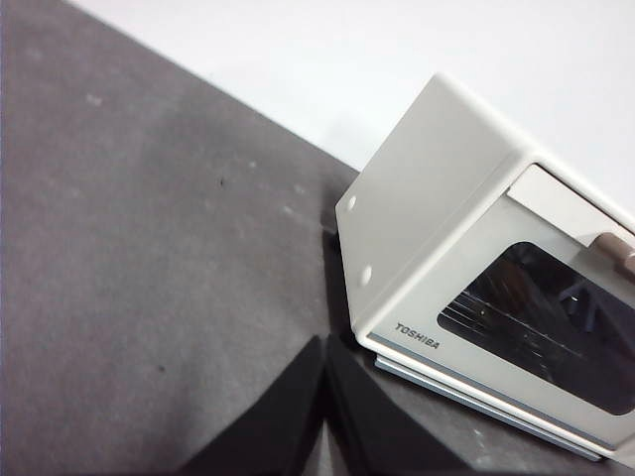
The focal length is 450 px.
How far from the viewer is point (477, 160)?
0.974ft

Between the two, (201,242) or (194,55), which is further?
(194,55)

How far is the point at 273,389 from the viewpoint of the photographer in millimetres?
92

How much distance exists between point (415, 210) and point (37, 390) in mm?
256

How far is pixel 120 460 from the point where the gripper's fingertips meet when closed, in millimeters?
145

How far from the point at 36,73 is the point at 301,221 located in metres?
0.287

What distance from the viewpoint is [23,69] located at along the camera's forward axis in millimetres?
411

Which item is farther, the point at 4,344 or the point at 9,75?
the point at 9,75

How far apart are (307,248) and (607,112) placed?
576 mm

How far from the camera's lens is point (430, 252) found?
29.9 centimetres

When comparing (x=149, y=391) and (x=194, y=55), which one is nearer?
(x=149, y=391)

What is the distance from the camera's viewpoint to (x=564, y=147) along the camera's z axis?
2.465ft

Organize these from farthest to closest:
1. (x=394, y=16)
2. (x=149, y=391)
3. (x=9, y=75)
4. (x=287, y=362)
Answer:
(x=394, y=16)
(x=9, y=75)
(x=287, y=362)
(x=149, y=391)

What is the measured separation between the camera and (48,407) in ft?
0.676

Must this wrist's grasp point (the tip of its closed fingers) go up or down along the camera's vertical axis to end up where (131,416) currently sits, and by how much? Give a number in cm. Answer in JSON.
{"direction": "down", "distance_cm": 5.9}

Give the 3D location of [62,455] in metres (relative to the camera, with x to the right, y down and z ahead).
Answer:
(-0.113, 0.093, 0.194)

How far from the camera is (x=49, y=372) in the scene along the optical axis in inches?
8.59

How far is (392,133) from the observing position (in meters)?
0.451

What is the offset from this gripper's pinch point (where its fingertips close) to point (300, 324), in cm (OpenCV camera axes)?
(-2.1, 3.9, 23.5)

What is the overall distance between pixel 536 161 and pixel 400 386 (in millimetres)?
210

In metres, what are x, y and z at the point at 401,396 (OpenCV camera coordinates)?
(0.061, 0.127, 0.363)

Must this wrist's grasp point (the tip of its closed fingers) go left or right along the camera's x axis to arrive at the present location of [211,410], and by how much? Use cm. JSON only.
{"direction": "left", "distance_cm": 6.4}

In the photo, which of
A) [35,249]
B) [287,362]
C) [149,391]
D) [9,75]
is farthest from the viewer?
[9,75]

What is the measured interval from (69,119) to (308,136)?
0.393 meters

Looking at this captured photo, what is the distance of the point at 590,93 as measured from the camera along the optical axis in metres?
0.703

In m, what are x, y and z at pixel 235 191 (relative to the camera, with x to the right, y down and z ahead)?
(-0.092, -0.048, 0.464)

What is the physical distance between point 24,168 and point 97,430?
0.661ft
